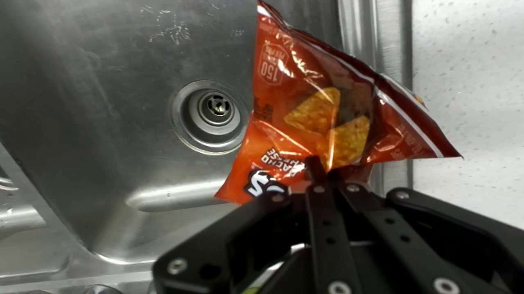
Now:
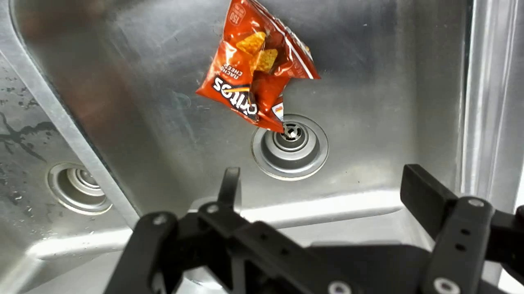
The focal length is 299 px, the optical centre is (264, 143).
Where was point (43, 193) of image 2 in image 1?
out of view
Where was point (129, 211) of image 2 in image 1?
[12, 167]
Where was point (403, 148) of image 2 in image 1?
hidden
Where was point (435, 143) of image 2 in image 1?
hidden
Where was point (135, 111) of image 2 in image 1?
[35, 65]
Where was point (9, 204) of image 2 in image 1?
out of view
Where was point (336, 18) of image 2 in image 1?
out of view
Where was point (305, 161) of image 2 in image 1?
[229, 135]
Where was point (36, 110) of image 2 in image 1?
out of view
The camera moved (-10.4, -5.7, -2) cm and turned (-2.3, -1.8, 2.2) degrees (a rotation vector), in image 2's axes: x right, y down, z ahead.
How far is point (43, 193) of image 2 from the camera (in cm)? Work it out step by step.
Match in image 1: out of view, so can't triangulate
Depth by eye ≈ 53.6 cm
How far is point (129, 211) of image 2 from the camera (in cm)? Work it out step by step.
Match in image 1: (12, 167)
Lens distortion: small
Without the rotation = (12, 167) rotated by (2.3, 1.8, -2.2) degrees = (29, 164)
Parallax in x = 29 - 129 = -100 px
Pixels from centre = 29 - 264 = -235 px
Depth = (focal length · move right - pixels from centre · move ahead) / parallax = (299 · (-10.4) - (-235) · (-2)) / (-100) = (-3109.6 - 470) / (-100) = -3579.6 / (-100) = 35.8 cm
